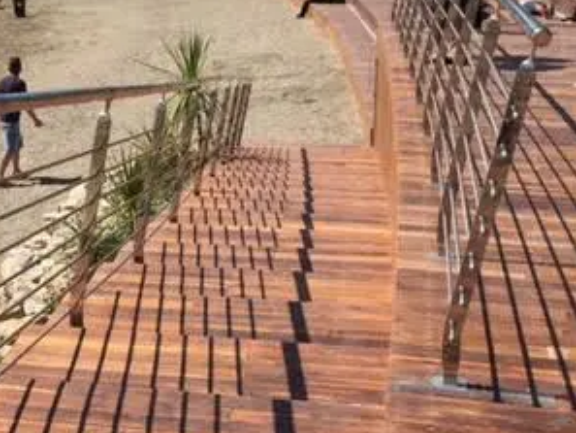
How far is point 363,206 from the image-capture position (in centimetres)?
770

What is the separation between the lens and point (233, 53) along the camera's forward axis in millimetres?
26135

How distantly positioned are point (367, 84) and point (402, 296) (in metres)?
10.3

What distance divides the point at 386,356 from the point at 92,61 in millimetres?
24189

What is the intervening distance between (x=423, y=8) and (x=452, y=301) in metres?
5.07

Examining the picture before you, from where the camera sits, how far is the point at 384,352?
14.3 feet

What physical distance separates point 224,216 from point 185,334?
2.78 metres

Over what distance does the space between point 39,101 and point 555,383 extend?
209cm

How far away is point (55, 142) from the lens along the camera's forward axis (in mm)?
17904

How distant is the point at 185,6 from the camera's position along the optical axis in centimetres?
3771

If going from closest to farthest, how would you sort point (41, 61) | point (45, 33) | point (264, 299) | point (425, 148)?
point (264, 299), point (425, 148), point (41, 61), point (45, 33)

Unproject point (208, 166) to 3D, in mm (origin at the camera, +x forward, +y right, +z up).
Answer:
(9934, -771, 488)

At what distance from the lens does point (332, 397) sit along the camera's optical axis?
3961mm

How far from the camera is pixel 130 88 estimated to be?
5.24m

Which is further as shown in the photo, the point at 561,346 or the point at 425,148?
the point at 425,148

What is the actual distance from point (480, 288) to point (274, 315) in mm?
1030

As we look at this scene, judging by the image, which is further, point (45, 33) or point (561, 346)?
point (45, 33)

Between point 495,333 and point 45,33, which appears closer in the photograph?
point 495,333

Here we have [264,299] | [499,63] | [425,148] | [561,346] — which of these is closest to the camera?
[561,346]

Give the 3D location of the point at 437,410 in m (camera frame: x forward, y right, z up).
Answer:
(3.39, 0.48, -0.63)

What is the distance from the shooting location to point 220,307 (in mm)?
5104

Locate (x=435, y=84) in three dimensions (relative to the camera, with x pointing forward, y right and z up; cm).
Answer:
(682, 96, 86)

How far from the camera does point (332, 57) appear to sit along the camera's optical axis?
2384cm
